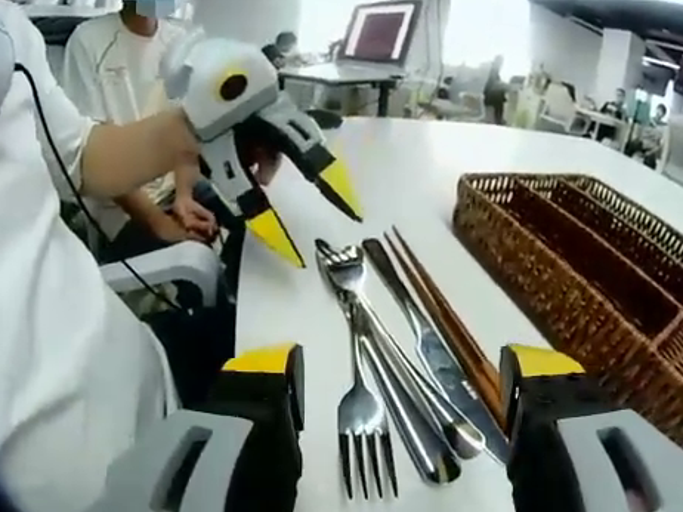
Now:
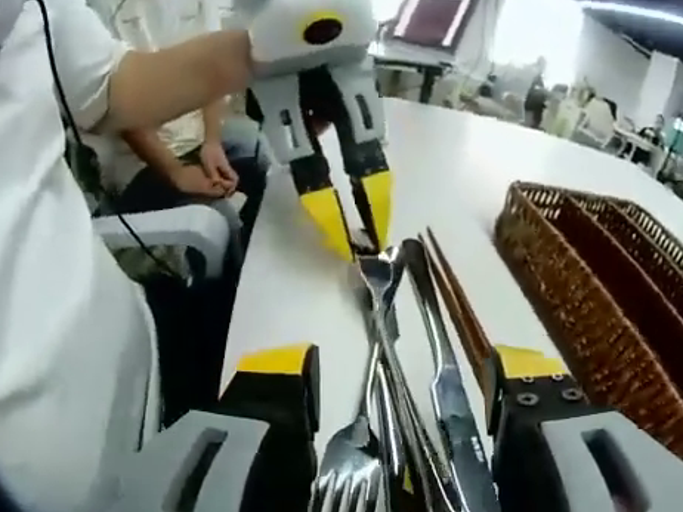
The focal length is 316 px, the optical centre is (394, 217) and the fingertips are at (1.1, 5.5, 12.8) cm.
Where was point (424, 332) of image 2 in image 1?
[400, 311]
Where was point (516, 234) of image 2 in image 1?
[471, 219]
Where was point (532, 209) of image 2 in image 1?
[480, 195]
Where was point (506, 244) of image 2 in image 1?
[464, 230]
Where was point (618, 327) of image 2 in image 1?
[569, 281]
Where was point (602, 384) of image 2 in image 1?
[565, 331]
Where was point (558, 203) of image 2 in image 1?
[508, 187]
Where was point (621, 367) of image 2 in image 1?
[577, 313]
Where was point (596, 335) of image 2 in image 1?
[552, 291]
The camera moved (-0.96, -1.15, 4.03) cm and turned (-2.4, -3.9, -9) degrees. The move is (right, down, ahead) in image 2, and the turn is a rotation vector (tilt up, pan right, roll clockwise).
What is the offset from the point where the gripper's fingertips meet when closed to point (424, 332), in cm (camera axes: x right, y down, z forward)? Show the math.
Same point in image 1: (400, 311)
Lens distortion: too large to triangulate
Estimated depth ≈ 17.8 cm
Right of the camera ≈ 1.8 cm
Down from the camera ≈ 6.9 cm
Offset = (right, down, depth) − fingertips = (1.8, 6.9, 17.8) − (1.1, 5.5, 12.8) = (0.7, 1.4, 5.0) cm
Between the fingers? no
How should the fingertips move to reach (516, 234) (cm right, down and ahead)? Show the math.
Same point in image 1: (471, 219)
Lens distortion: too large to triangulate
Estimated depth ≈ 25.3 cm
Right of the camera ≈ 10.3 cm
Down from the camera ≈ 1.5 cm
Offset = (right, down, depth) − fingertips = (10.3, 1.5, 25.3) − (1.1, 5.5, 12.8) = (9.2, -4.0, 12.5) cm
Between the fingers? no
